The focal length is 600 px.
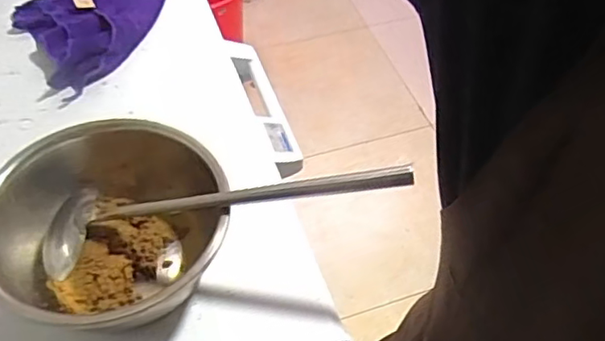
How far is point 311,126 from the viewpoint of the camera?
213.9cm

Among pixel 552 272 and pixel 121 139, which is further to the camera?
pixel 121 139

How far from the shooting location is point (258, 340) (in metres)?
0.75

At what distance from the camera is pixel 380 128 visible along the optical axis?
214.3 centimetres

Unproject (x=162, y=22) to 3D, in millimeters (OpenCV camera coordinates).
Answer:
(-258, -271, 1134)

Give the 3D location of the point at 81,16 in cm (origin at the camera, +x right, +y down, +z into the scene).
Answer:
(-39.2, -27.3, 110.0)

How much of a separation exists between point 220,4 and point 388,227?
0.94 metres

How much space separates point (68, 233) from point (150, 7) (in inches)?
21.64

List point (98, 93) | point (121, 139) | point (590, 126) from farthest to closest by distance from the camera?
point (98, 93), point (121, 139), point (590, 126)

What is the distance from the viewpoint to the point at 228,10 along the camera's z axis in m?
2.15

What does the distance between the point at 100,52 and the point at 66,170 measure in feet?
0.97

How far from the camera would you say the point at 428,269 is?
5.915 ft

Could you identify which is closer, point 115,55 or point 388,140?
point 115,55

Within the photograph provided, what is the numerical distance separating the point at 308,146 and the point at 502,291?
179.0 centimetres

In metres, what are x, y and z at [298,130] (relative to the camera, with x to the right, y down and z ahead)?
(-0.012, -0.141, 2.127)

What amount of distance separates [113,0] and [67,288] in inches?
22.58

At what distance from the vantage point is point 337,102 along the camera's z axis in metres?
2.24

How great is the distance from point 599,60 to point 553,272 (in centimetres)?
9.7

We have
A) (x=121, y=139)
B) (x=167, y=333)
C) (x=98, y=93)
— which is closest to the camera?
(x=167, y=333)

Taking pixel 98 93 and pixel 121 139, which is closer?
pixel 121 139

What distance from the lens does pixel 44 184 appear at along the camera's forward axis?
0.80 m

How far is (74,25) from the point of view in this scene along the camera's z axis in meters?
1.09

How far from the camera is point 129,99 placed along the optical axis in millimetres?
1029
